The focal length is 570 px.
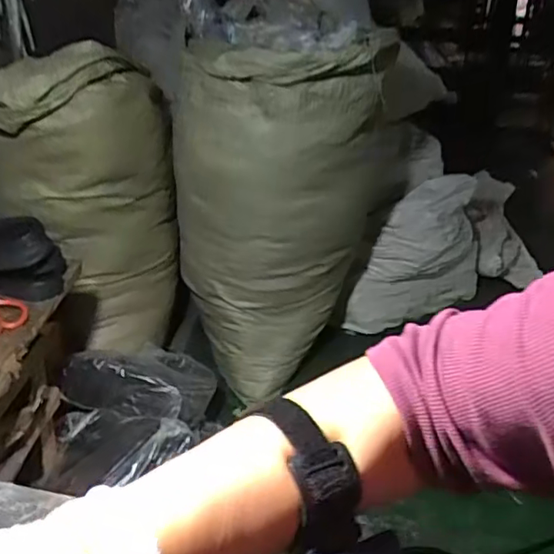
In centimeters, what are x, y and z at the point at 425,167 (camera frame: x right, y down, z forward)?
(51.4, -38.1, 199.2)

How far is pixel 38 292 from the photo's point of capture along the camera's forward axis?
0.99 m

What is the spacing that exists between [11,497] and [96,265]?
929 mm

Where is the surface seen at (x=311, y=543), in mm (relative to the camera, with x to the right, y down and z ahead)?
(18, 142, 306)

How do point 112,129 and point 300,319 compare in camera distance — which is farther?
point 300,319

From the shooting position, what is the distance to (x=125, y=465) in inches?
39.55

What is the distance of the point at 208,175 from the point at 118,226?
0.26 metres

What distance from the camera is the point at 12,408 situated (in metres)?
0.92

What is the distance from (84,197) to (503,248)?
63.17 inches

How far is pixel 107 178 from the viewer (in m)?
1.33

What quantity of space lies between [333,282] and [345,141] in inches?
17.11

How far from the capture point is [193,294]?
1.64 metres

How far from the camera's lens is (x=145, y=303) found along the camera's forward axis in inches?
62.32

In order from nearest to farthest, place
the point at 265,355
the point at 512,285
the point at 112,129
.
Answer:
the point at 112,129
the point at 265,355
the point at 512,285

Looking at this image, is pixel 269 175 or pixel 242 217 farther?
pixel 242 217

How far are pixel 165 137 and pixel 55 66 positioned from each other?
0.44 meters

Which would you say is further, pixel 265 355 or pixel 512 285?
pixel 512 285

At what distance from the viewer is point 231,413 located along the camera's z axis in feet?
5.00

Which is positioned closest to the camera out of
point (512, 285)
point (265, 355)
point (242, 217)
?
point (242, 217)

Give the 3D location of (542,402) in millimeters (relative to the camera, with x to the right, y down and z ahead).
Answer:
(123, 58, 266)

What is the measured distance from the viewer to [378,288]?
1846 mm

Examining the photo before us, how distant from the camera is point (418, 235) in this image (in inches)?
71.04

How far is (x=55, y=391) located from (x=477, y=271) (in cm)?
148.3
